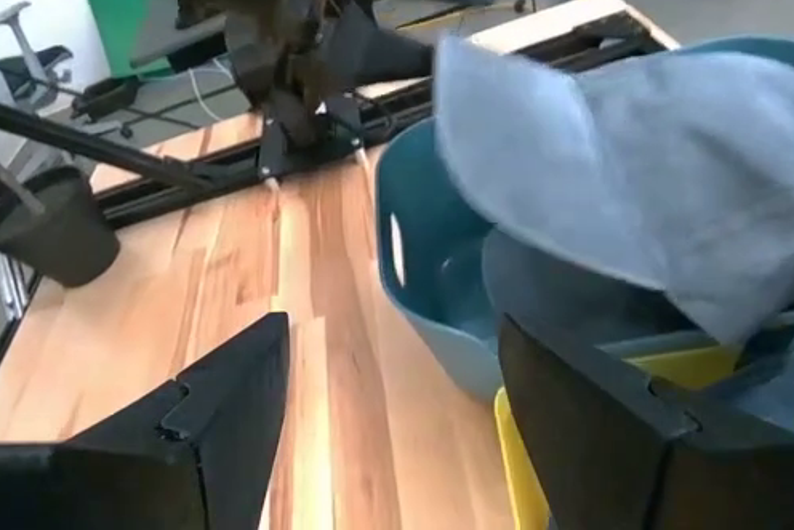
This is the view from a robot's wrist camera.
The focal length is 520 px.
Would the grey hat at (x=658, y=167) survive a crop that discards the left half of the image?
Answer:
yes
If the image were mistakenly rotated a full 360 degrees, which side of centre would the grey hat at (x=658, y=167) land on, right or left?
Answer:
right
